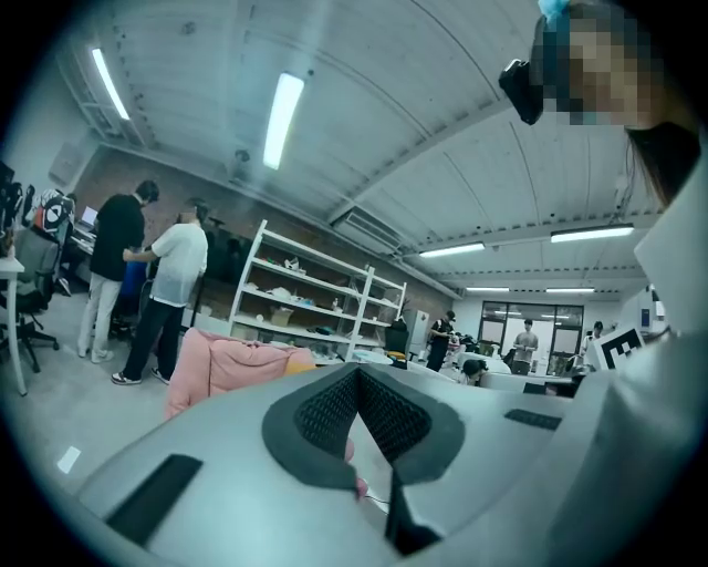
Let me know the depth of point 274,303.
2.70 metres
How far into the scene is point 374,173, counting from the camera?
1.94 metres
How far does point 274,303 sit from point 278,371?
2.23 metres
How far away from the viewer does point 313,196 sit?
2.78 metres
What distance separates point 278,371 from the camera?
0.71 metres
What's the camera depth reading for point 440,341?
3.14 metres
